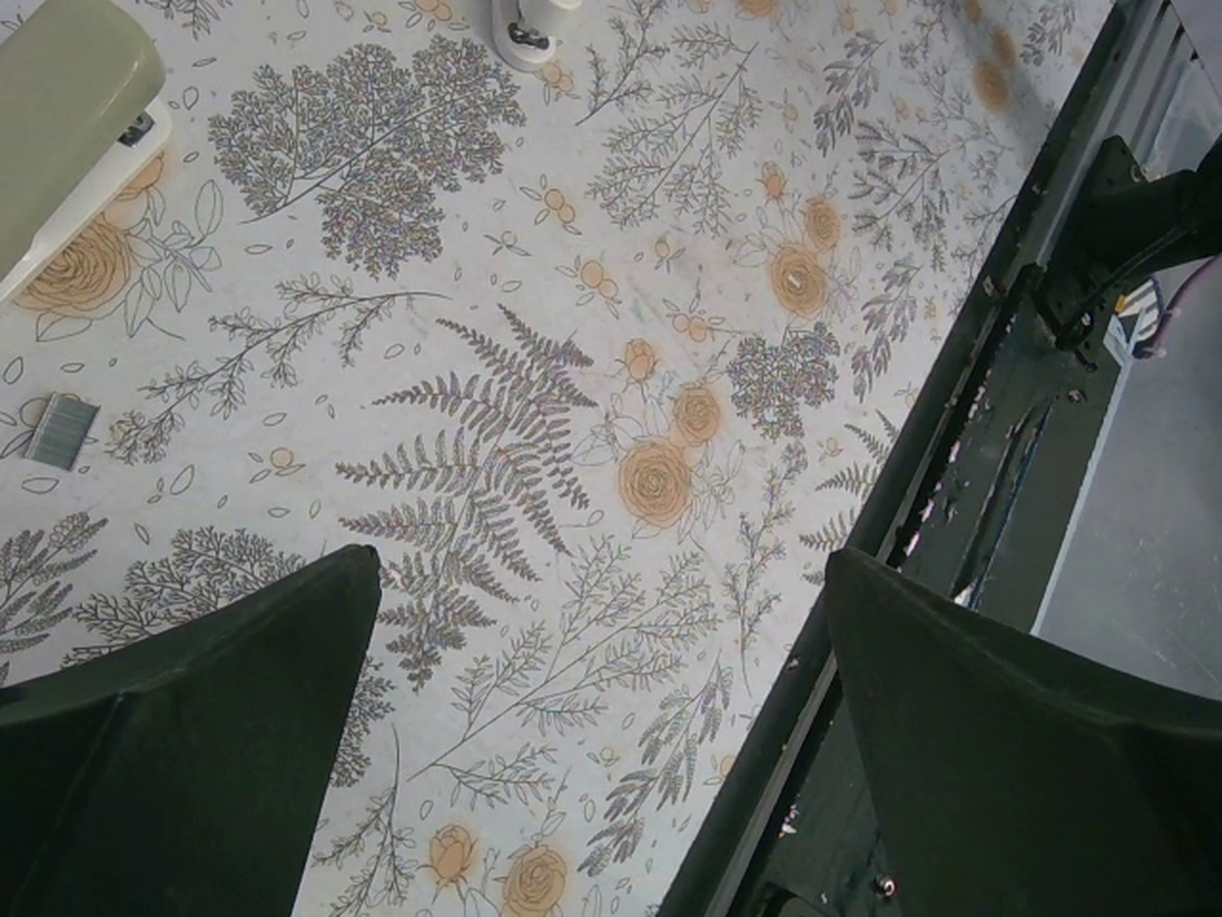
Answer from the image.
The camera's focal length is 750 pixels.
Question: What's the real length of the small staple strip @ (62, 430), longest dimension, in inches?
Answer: Roughly 0.9 inches

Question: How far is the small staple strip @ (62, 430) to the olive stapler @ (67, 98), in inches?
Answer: Roughly 3.9 inches

